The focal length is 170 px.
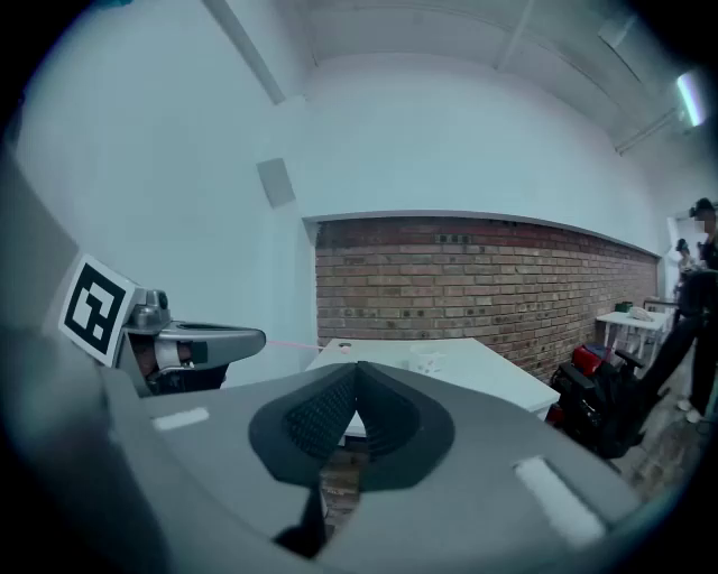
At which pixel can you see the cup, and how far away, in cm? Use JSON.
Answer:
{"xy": [427, 360], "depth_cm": 50.8}

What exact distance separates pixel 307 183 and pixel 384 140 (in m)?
0.48

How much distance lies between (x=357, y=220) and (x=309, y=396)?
965mm

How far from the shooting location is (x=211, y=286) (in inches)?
18.88

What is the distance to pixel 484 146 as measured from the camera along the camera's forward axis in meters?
0.69

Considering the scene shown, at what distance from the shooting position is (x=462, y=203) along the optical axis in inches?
28.35

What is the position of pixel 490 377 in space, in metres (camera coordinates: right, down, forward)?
(0.448, 0.316, 0.449)

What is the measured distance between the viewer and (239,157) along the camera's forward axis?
53.6cm

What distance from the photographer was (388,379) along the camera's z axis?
83 millimetres

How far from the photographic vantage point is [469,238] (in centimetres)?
85.2

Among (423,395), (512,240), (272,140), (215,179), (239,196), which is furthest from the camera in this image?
(512,240)

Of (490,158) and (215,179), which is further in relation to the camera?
(490,158)

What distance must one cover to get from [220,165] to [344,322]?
0.94m

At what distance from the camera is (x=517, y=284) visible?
0.81m

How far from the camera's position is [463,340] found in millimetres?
822

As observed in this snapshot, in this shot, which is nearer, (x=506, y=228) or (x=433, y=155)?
(x=433, y=155)

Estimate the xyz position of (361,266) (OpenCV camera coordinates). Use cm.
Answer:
(1.4, -10.3, 93.3)

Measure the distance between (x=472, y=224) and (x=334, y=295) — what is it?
90.2 cm
